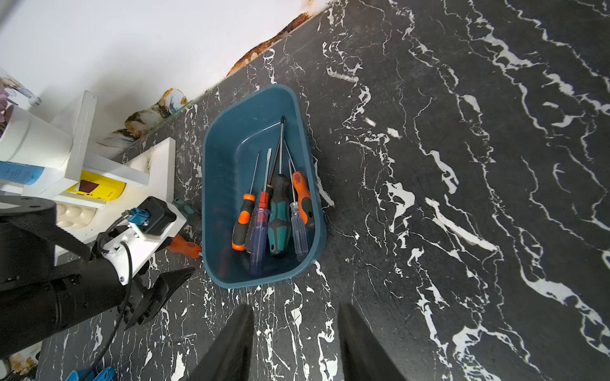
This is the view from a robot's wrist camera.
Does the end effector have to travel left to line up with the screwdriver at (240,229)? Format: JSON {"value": true}
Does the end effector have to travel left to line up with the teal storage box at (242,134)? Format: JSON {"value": true}
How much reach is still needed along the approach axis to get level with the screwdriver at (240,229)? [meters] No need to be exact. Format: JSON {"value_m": 0.19}
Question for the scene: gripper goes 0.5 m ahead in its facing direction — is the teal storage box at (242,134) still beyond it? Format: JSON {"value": false}
